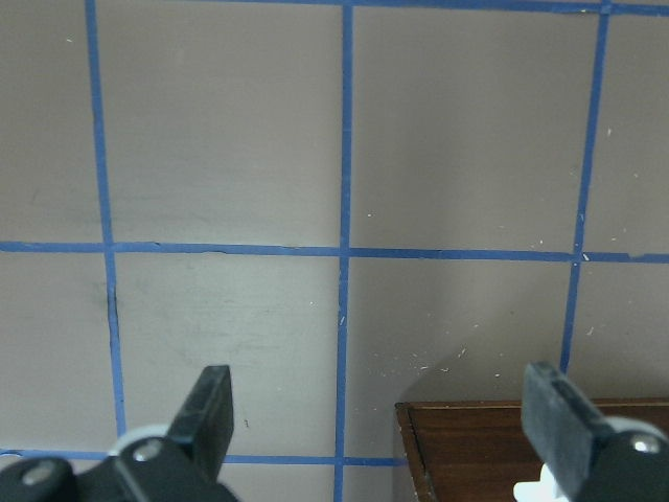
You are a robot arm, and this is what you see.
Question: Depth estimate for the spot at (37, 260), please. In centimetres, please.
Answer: 49.7 cm

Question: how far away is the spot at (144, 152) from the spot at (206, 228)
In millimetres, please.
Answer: 94 mm

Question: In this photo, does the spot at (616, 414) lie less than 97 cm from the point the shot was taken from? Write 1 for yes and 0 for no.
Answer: 1

